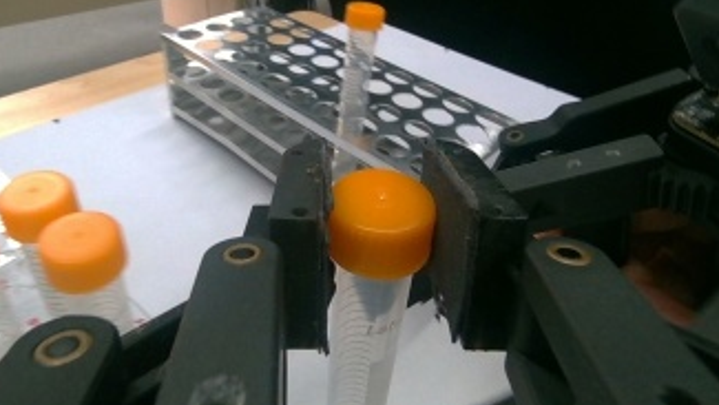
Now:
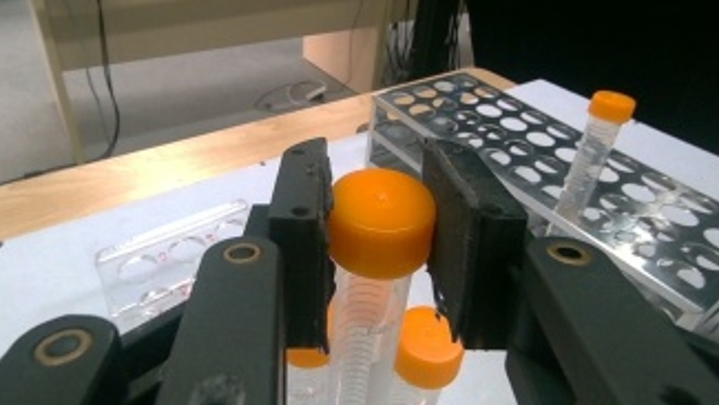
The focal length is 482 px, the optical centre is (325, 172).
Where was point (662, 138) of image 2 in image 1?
[467, 62]
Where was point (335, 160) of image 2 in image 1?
[142, 110]
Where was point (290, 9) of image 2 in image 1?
out of view
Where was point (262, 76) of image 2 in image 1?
[119, 46]
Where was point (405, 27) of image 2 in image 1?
out of view
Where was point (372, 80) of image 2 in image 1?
hidden
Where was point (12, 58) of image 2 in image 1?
out of view
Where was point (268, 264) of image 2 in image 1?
on the gripper
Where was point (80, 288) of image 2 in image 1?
out of view
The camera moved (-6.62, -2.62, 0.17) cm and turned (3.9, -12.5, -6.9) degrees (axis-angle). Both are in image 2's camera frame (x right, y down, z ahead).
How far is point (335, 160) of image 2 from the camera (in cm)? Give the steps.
Same point in image 1: (142, 110)
Lens distortion: small
Without the rotation = (142, 110) rotated by (-3.9, 12.5, 6.9) degrees = (262, 131)
Shift in x = 262 - 335 = -73 px
Pixels from centre = 262 - 325 = -63 px
Depth = (focal length * move right - pixels from centre * move ahead) / shift = (482 * (-6.62) - (-63) * 0.17) / (-73) = (-3190.84 - (-10.71)) / (-73) = -3180.13 / (-73) = 43.6 cm
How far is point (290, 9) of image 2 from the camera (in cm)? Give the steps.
Same point in image 1: out of view, so can't triangulate
Estimated depth ≈ 163.0 cm
